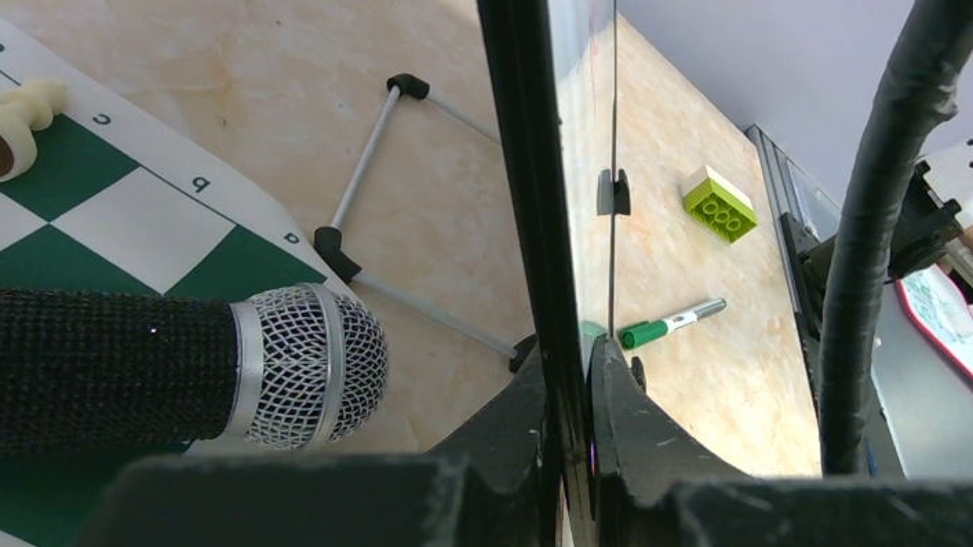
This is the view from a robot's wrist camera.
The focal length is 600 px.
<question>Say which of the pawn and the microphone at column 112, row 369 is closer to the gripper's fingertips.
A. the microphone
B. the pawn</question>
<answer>A</answer>
